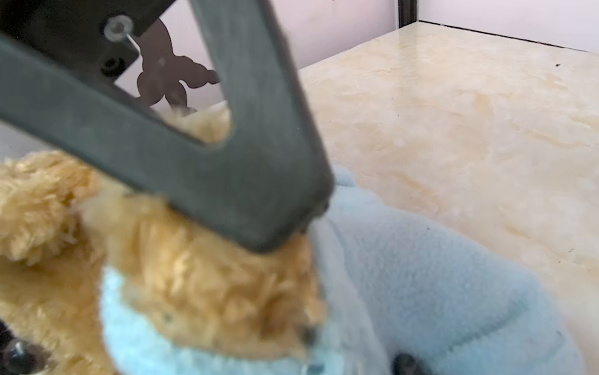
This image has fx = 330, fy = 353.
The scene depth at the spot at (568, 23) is 471 mm.
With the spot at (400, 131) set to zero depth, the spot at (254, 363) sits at -337 mm.
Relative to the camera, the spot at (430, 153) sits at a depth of 344 mm.
